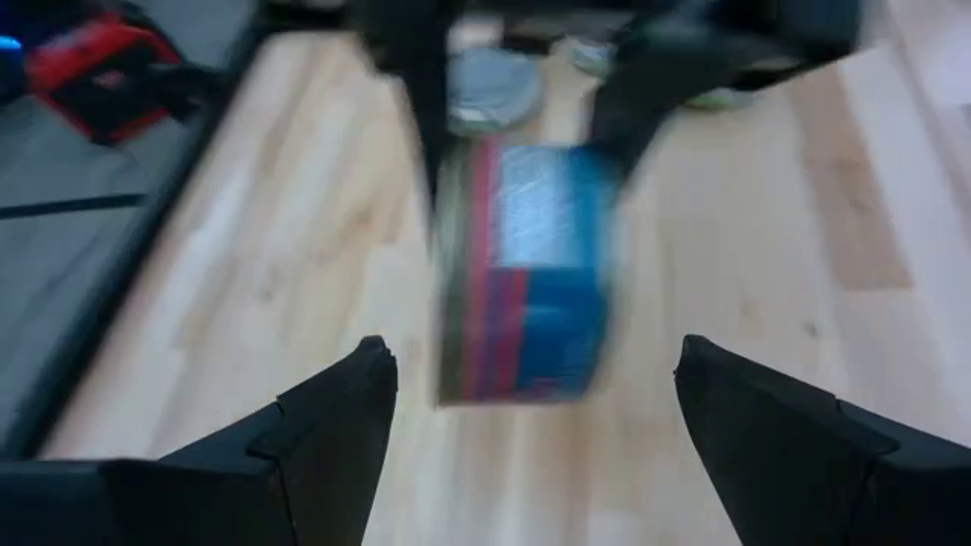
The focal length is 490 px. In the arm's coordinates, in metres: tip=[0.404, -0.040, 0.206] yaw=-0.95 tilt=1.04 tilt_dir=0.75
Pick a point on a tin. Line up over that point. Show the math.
Tin: pixel (522, 273)
Spot straight below the gripper: (551, 411)
Error right in the image ≈ -0.001 m
Error up in the image ≈ 0.023 m
Image right, in the arm's axes = (cos(yaw), sin(yaw)) = (cos(-0.95), sin(-0.95)) = (0.582, -0.813)
Image up, in the arm's axes = (-sin(yaw), cos(yaw)) = (0.813, 0.582)
Move = error right × image right + error up × image up = -0.001 × (0.582, -0.813) + 0.023 × (0.813, 0.582) = (0.018, 0.014) m
New position = tip + move = (0.404, -0.040) + (0.018, 0.014) = (0.422, -0.026) m
Length of the move = √(0.018² + 0.014²) = 0.023 m
Already lined up (within 0.02 m)? 0.023 ≥ 0.02, so no
